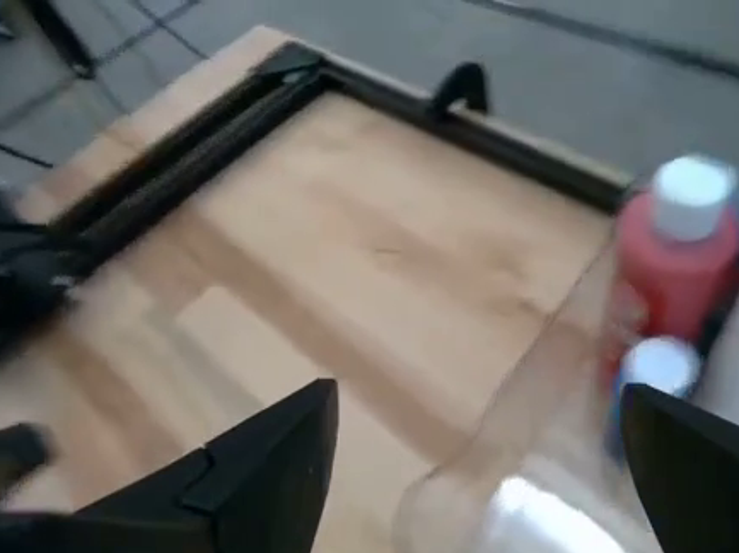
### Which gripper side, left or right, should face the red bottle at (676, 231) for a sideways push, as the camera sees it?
Right.

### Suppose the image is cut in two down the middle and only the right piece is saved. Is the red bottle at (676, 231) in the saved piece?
Yes.

